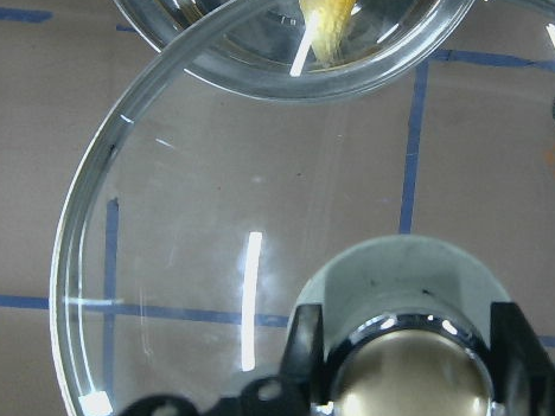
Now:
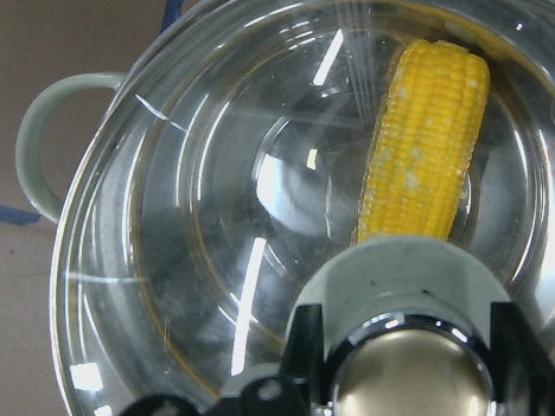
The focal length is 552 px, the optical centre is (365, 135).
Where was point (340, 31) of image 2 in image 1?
out of view
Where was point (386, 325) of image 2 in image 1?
moved
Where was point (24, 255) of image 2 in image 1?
[45, 48]
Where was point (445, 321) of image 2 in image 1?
moved
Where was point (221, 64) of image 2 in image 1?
out of view
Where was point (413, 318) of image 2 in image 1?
moved
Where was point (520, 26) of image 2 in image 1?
out of view
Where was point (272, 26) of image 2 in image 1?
out of view
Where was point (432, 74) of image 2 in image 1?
out of view
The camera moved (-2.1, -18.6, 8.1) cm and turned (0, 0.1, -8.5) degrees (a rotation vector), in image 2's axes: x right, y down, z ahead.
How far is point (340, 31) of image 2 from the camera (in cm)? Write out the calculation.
In image 1: out of view, so can't triangulate
Estimated depth ≈ 22.8 cm
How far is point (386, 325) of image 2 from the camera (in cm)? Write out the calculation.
In image 1: it moved, so can't triangulate
Estimated depth ≈ 13.5 cm
